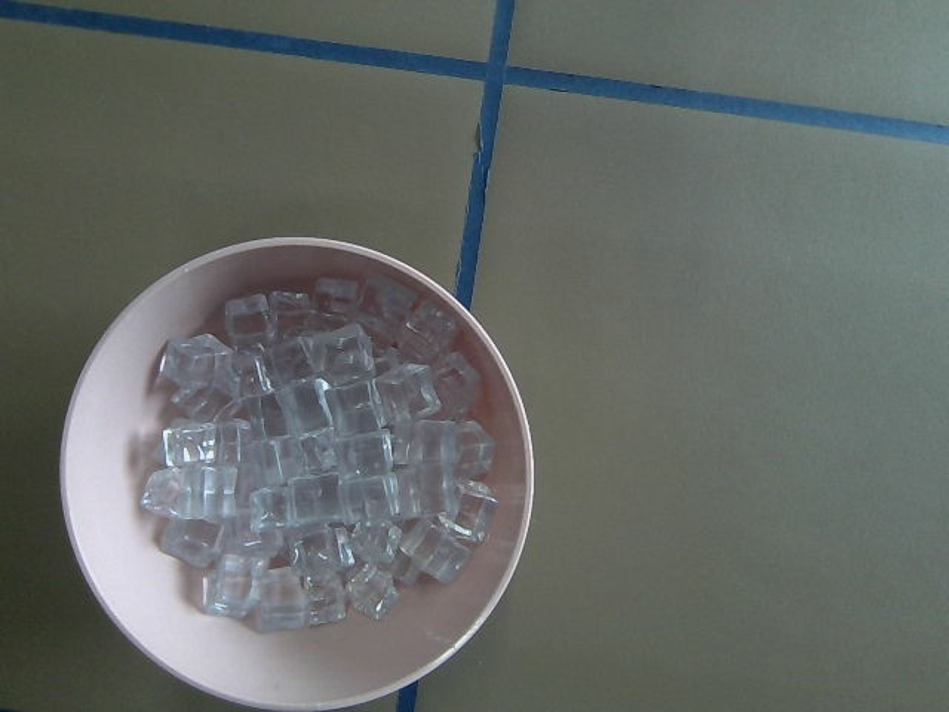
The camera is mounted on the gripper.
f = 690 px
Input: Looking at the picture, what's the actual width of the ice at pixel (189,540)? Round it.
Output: 3 cm
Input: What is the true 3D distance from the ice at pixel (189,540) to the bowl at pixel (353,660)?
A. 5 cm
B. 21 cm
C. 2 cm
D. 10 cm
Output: D
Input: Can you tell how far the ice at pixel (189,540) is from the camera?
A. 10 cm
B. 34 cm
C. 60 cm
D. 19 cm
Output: B
